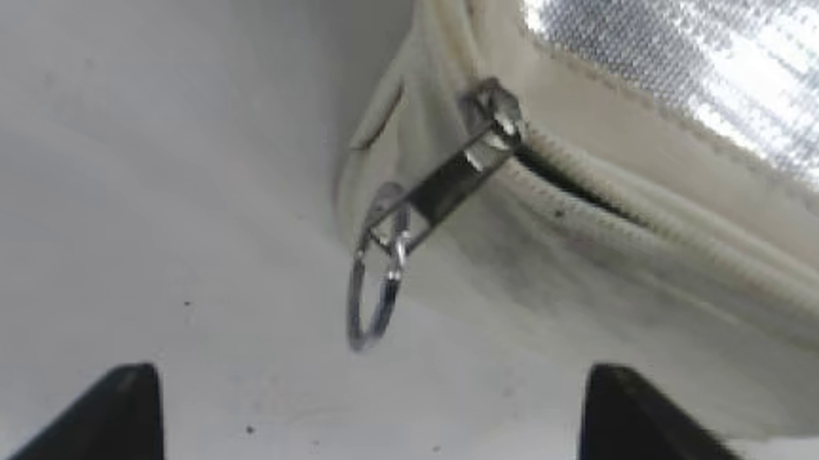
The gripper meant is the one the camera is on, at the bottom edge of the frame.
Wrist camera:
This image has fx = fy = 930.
claw alignment to the bag at (673, 101) (centimetres) = right: 5.0; up: 3.3
forward distance from fingertips along the tool axis to the bag at (673, 101) (centimetres) = 4.9
